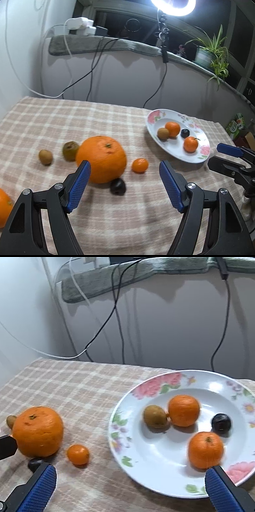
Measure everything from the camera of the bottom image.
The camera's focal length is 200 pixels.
width of the brown kiwi-like fruit at column 155, row 416, in centimetres? Tell me briefly. Something like 2.9 cm.
quick check: the floral plate at column 252, row 466 or the brown kiwi-like fruit at column 155, row 416 closer to cam? Tell me briefly. That's the floral plate.
